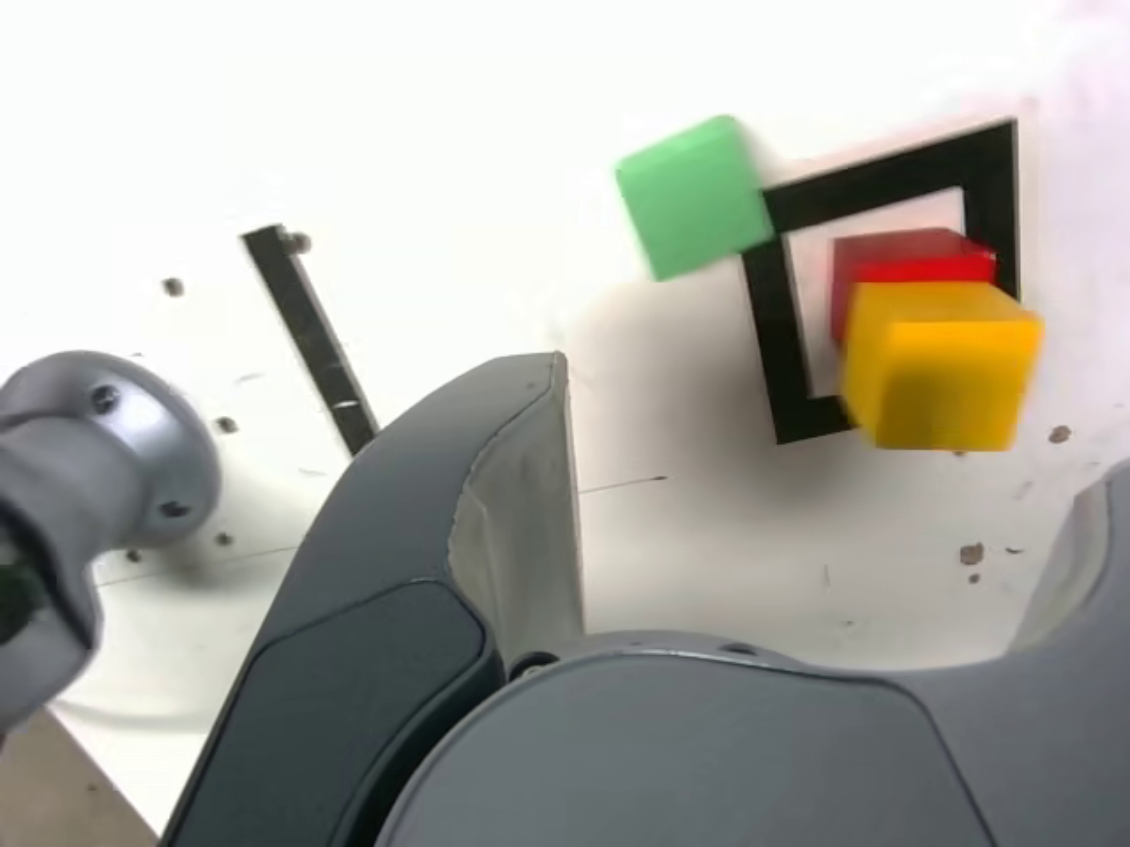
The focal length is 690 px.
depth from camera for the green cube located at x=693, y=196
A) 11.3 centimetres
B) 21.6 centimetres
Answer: B) 21.6 centimetres
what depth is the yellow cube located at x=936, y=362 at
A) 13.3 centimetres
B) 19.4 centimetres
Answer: B) 19.4 centimetres
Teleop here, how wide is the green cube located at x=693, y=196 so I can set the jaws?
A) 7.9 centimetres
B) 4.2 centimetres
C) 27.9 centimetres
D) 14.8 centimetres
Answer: B) 4.2 centimetres
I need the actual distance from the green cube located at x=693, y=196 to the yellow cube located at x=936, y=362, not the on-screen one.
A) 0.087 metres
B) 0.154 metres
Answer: A) 0.087 metres
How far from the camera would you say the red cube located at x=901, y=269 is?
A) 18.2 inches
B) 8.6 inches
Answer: B) 8.6 inches
